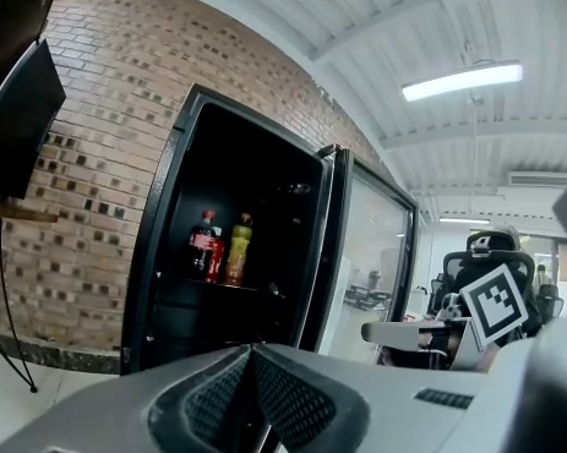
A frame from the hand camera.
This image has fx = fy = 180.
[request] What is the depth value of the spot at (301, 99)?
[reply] About 1.513 m.
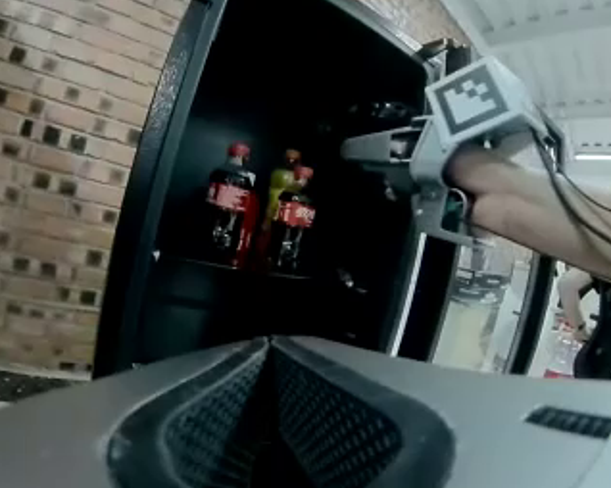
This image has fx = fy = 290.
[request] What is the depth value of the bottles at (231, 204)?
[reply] About 0.376 m.
